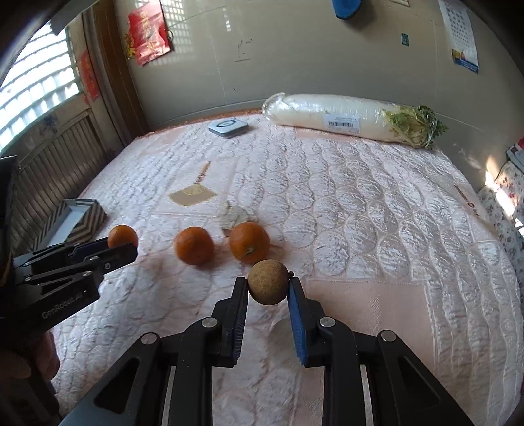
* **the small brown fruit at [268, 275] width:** 2.3 centimeters
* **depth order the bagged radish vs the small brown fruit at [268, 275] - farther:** the bagged radish
